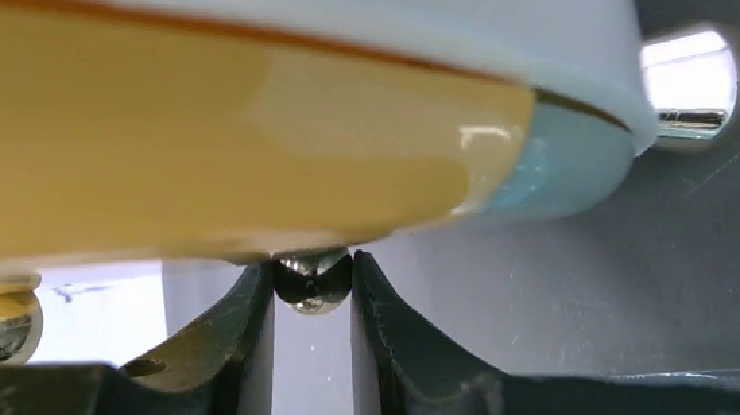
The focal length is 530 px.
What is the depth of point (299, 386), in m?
0.31
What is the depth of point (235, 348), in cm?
8.2
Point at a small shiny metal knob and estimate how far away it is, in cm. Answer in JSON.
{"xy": [700, 69], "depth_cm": 10.6}
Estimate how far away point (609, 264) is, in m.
0.13
